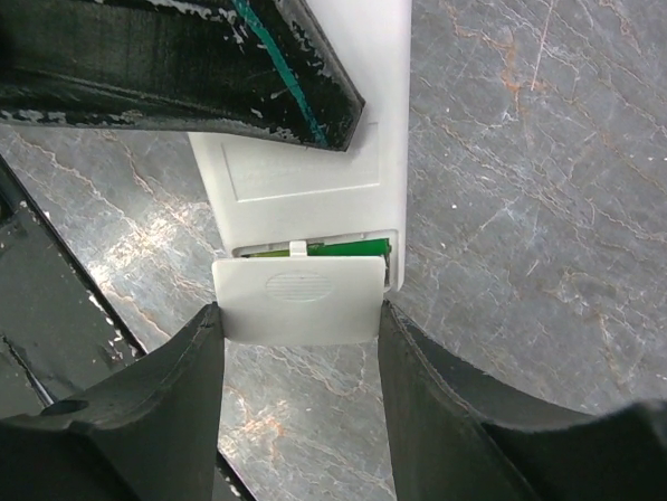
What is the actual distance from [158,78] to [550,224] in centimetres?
29.1

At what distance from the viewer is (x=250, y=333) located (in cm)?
14.5

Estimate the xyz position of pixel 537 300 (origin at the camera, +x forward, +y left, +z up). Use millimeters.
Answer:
(323, -134, -33)

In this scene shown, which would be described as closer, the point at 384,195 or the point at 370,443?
the point at 384,195

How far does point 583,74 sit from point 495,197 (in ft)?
0.329

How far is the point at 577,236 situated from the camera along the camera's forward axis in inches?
12.80

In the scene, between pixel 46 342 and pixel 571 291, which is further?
pixel 571 291

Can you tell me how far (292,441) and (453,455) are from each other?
26.5 centimetres

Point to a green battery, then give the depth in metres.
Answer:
(345,248), 0.137 metres

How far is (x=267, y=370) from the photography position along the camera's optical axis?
0.311 meters

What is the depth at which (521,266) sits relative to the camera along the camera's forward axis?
1.058ft

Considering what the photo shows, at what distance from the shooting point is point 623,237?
1.073ft

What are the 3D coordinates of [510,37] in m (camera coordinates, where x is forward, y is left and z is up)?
(0.323, -0.115, 0.139)

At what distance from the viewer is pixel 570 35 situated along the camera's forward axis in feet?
1.069

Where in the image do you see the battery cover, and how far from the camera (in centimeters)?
(301, 291), 13.8 centimeters

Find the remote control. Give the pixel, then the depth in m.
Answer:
(312, 157), 0.119 m

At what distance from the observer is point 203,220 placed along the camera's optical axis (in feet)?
1.014

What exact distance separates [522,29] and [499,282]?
166mm

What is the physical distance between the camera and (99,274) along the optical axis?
11.99 inches

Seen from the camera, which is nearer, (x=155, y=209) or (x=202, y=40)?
(x=202, y=40)
